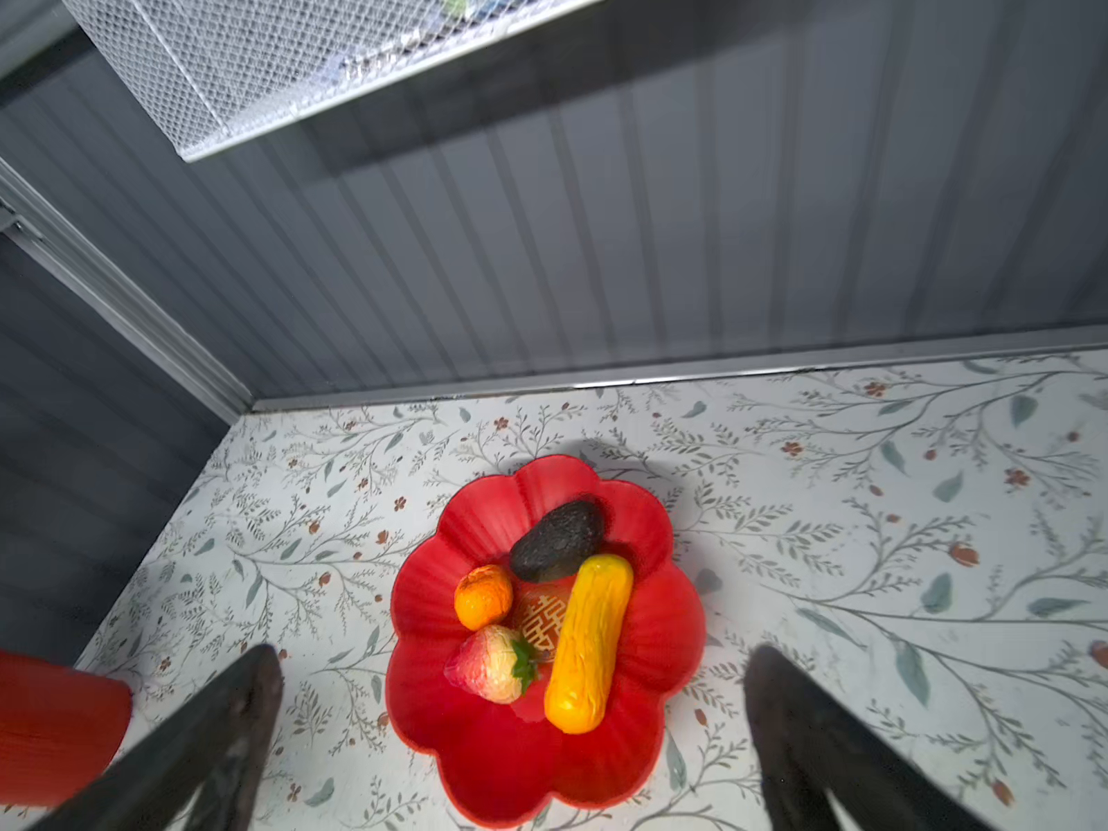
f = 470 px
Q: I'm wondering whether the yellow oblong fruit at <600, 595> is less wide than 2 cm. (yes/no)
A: no
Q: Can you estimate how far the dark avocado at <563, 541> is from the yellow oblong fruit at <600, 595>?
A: ~5.0 cm
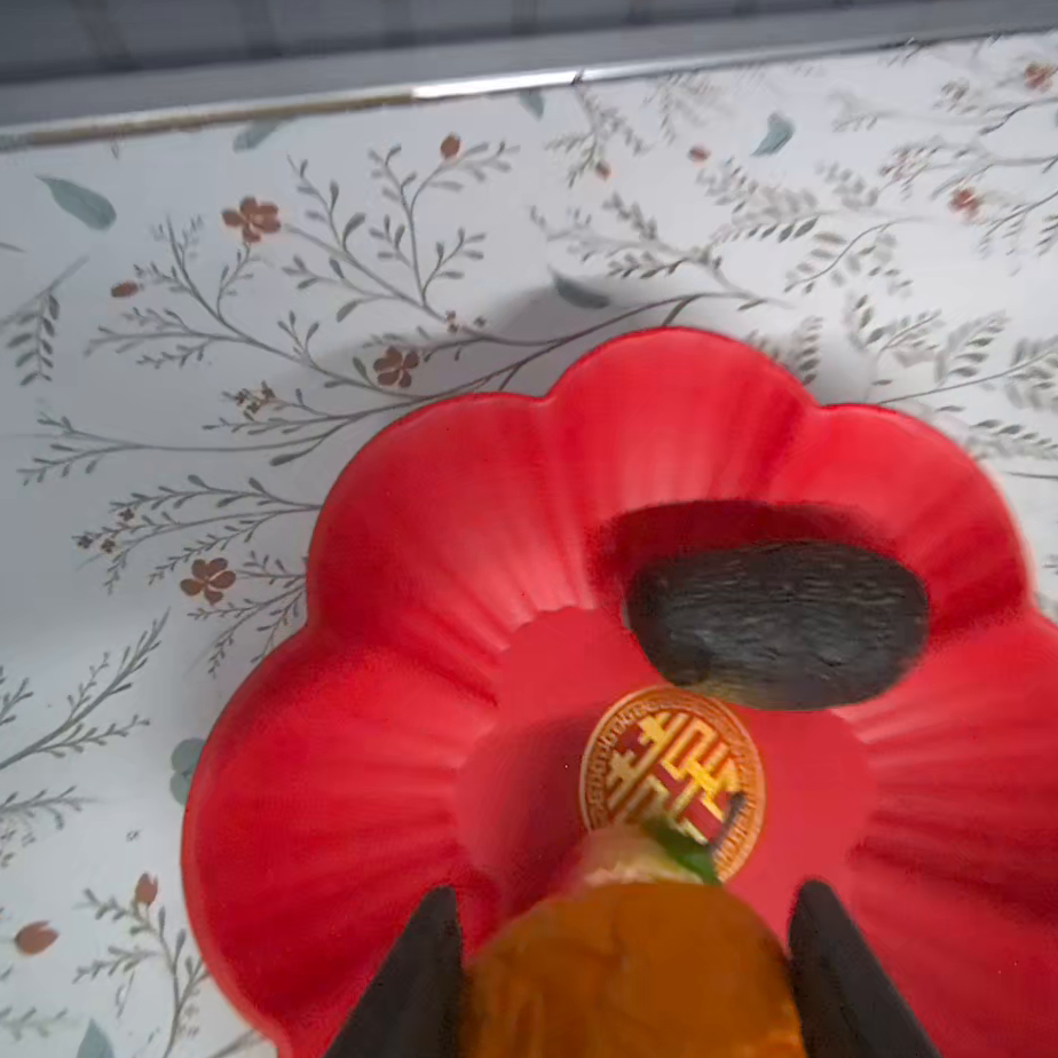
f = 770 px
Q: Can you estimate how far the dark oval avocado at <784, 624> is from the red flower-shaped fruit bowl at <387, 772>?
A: ~11.9 cm
